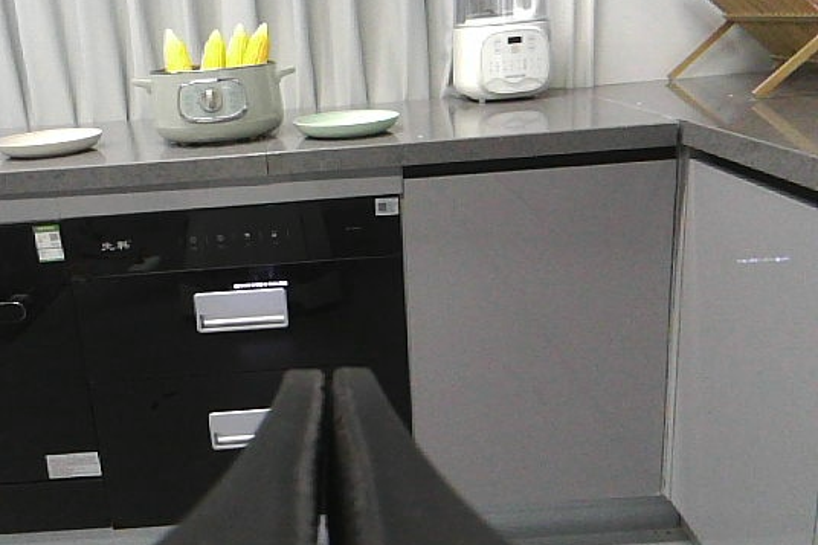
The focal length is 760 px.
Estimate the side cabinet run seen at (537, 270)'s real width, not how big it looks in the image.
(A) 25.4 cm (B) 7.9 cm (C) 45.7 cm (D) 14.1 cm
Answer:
(C)
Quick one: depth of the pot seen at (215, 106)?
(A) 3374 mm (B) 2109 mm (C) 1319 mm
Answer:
(C)
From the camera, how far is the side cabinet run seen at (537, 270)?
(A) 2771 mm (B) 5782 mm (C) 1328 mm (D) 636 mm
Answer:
(C)
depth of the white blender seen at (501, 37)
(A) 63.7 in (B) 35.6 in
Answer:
(A)
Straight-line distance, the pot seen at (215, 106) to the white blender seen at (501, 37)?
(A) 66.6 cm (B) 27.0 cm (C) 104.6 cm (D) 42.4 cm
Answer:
(A)
